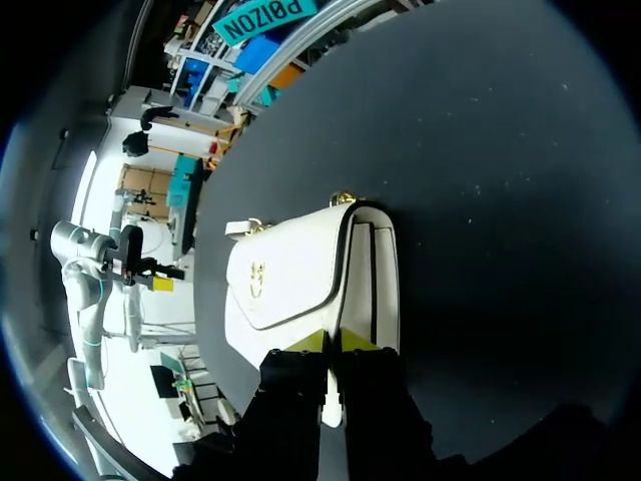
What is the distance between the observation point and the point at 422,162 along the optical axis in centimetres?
14.1

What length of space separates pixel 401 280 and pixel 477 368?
8.6 cm

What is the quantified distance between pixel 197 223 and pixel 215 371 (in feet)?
1.876

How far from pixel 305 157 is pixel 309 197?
5.9 centimetres

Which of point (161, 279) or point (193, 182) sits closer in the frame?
point (161, 279)

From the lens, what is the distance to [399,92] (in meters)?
0.157

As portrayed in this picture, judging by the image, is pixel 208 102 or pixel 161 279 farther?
pixel 208 102

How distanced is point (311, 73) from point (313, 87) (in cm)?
5.6

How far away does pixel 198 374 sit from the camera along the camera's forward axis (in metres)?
2.049

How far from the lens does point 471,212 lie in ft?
0.376

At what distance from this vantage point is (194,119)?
2392 millimetres

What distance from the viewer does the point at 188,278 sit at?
7.875 ft

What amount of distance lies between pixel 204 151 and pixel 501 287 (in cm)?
396.3

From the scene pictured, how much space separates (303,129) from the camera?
25.7 centimetres

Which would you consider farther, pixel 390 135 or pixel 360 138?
pixel 360 138

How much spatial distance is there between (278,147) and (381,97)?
184 mm

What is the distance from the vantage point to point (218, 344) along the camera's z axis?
43.7 cm

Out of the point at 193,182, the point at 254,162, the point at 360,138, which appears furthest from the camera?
the point at 193,182

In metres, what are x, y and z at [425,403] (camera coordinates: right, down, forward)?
(0.069, 0.115, 0.115)

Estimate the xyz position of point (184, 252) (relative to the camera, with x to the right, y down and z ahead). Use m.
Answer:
(-0.978, 0.020, 1.170)

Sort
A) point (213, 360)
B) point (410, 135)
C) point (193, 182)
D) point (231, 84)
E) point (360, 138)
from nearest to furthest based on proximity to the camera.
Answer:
1. point (410, 135)
2. point (360, 138)
3. point (213, 360)
4. point (193, 182)
5. point (231, 84)

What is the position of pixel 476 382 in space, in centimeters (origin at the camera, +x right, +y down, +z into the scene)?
(9.5, 8.7, 9.4)

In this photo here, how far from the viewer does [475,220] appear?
0.368 feet
